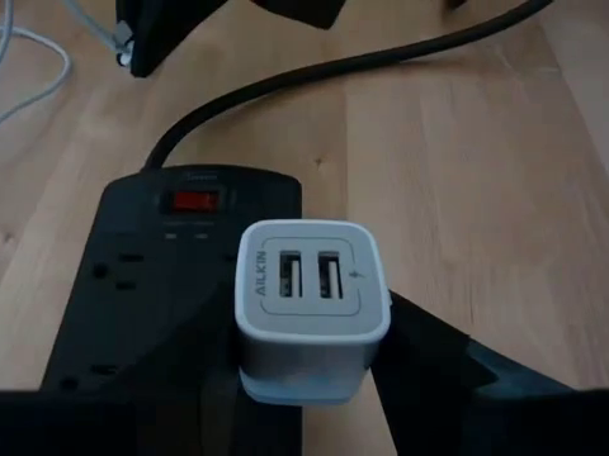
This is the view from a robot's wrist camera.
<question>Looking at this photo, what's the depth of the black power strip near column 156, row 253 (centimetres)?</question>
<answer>About 17.2 centimetres from the camera.</answer>
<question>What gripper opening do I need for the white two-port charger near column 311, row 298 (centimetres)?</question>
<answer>Around 3.1 centimetres across.</answer>
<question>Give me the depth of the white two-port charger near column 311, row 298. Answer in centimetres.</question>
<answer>Approximately 8.4 centimetres.</answer>
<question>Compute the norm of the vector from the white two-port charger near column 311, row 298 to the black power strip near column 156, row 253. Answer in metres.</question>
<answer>~0.104 metres</answer>
